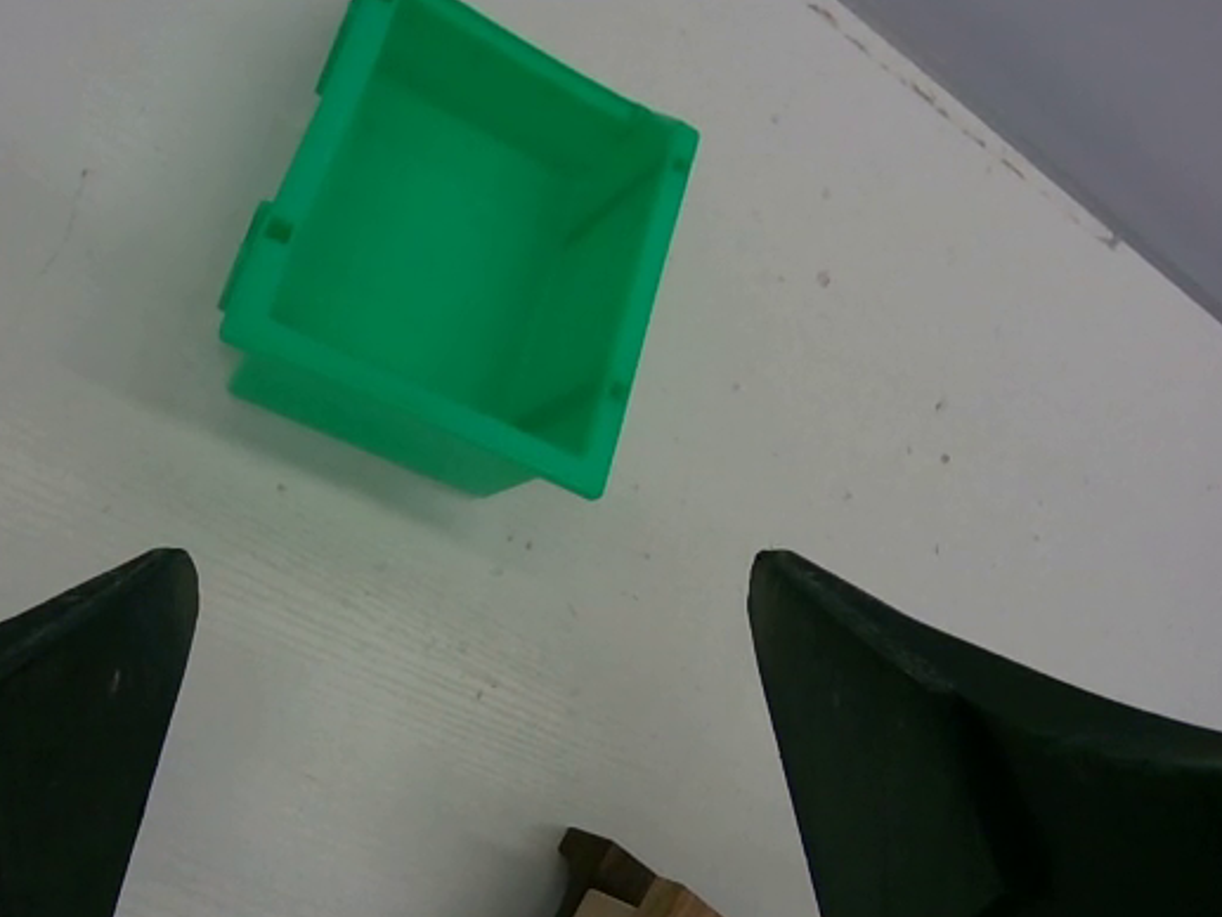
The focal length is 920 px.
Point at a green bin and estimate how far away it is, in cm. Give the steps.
Pixel: (438, 296)
Opposite edges: (383, 457), (554, 59)
Apparent size = sqrt((554 - 383)^2 + (457 - 59)^2) = 433 px
True size ≈ 16.9 cm
Depth = focal length * true size / apparent size = 920 * 16.9 / 433 = 35.9 cm
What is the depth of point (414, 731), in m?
0.317
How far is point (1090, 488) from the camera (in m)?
0.514
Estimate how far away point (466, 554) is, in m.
0.339
